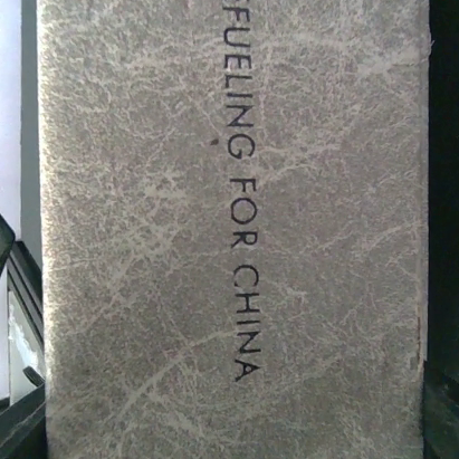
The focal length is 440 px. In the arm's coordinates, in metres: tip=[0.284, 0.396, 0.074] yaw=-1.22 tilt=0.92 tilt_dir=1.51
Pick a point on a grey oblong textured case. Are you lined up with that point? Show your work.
Grey oblong textured case: pixel (235, 111)
Spot straight below the gripper: (403, 323)
Gap right in the picture ≈ 0.014 m, ignoring height (the point only appears left of the landing spot because of the viewpoint)
Gap up in the picture ≈ 0.056 m
Picture right, in the arm's axes = (cos(yaw), sin(yaw)) = (cos(-1.22), sin(-1.22)) = (0.344, -0.939)
Picture up, in the arm's axes = (-sin(yaw), cos(yaw)) = (0.939, 0.344)
Move = gap right * picture right + gap up * picture up = 0.014 * (0.344, -0.939) + 0.056 * (0.939, 0.344) = (0.057, 0.006) m
New position = tip + move = (0.284, 0.396) + (0.057, 0.006) = (0.341, 0.402) m
Distance to move = sqrt(0.057^2 + 0.006^2) = 0.057 m
Lined up (within 0.02 m)? 0.057 >= 0.02, so no
